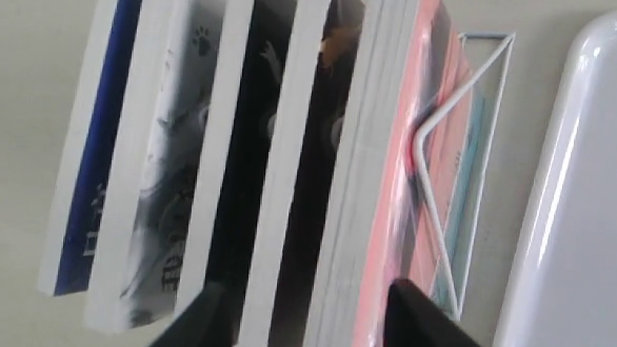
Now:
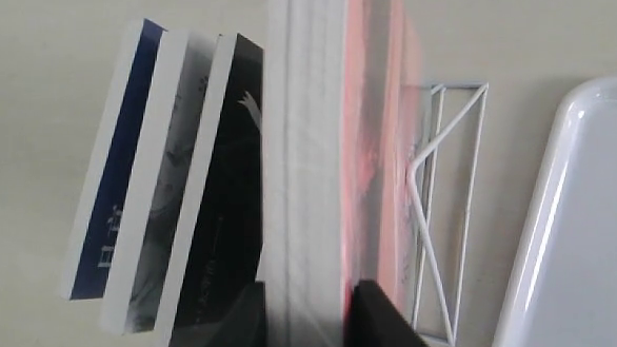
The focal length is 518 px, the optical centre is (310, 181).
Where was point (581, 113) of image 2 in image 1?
[597, 50]
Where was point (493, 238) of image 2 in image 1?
[501, 194]
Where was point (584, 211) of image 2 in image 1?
[601, 159]
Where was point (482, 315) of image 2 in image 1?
[491, 276]
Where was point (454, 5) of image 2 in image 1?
out of view
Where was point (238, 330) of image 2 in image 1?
on the gripper
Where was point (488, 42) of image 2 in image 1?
out of view
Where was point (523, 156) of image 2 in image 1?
[533, 102]
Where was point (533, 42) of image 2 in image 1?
out of view
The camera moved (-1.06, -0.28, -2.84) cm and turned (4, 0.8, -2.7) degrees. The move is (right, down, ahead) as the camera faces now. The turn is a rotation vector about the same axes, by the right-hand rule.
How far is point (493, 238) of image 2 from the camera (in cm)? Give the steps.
Match in image 1: (501, 194)
Lens distortion: small
Corrected for the turn = (501, 194) rotated by (-4, -0.8, 2.7) degrees = (492, 239)
Shift in x = 492 - 493 = -1 px, too small to triangulate
Depth by eye ~ 37.1 cm
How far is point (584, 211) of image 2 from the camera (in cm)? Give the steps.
Match in image 1: (601, 159)
Lens distortion: small
Corrected for the turn = (601, 159) rotated by (-4, -0.8, 2.7) degrees = (592, 209)
Shift in x = 592 - 584 = 8 px, too small to triangulate
Depth by eye ~ 34.9 cm
